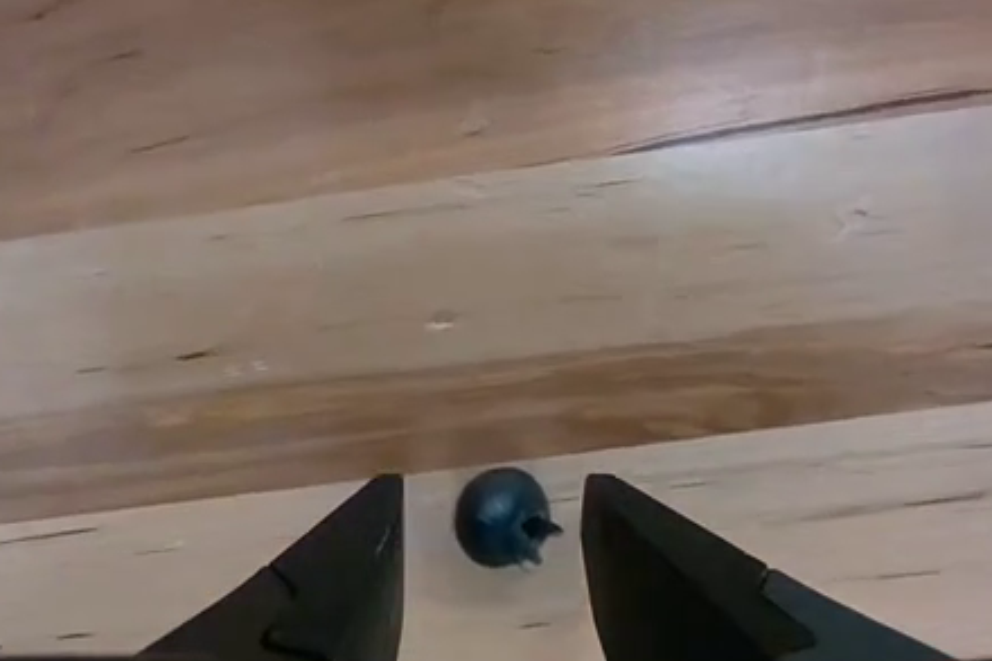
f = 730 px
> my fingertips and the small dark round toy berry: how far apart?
roughly 0.2 inches
